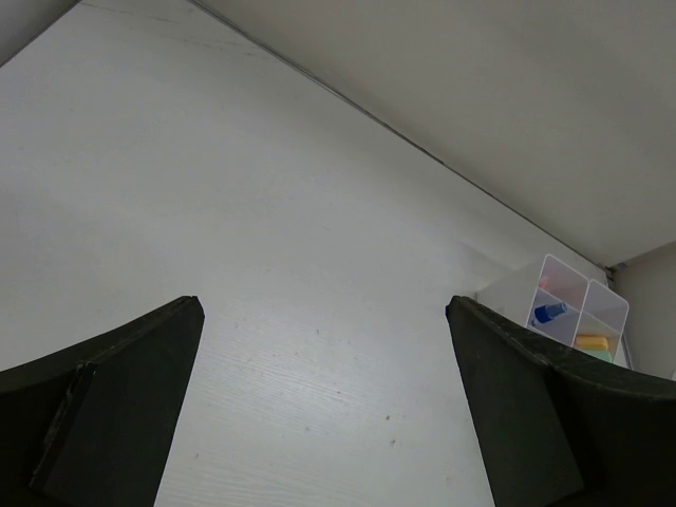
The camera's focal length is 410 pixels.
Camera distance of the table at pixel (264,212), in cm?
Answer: 51.9 centimeters
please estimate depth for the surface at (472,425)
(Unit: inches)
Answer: 21.6 inches
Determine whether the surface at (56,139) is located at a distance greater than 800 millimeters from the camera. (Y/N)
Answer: N
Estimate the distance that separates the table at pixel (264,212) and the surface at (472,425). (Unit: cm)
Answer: 39.1 centimeters
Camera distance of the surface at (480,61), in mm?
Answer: 638 millimeters
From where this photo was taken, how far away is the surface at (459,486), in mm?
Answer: 497 millimeters
